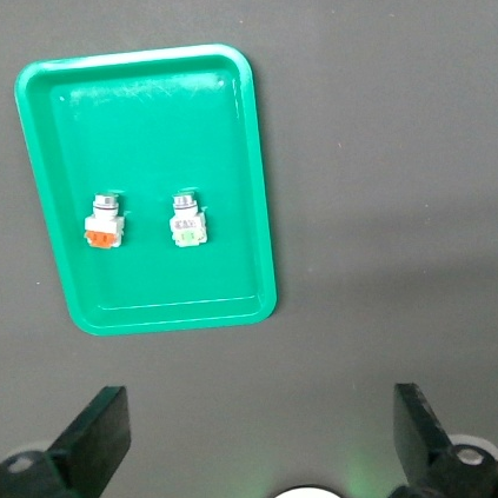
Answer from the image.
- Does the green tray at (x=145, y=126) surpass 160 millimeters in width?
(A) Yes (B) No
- (A) Yes
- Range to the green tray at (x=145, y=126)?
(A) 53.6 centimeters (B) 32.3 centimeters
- (A) 53.6 centimeters
